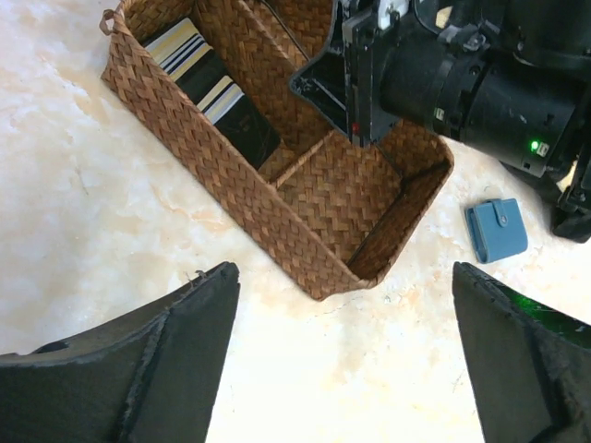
In the pointing direction, the distance still to close between the jaws and the brown woven tray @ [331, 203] is 19.2cm.
Relative to the end effector, the brown woven tray falls on the left.
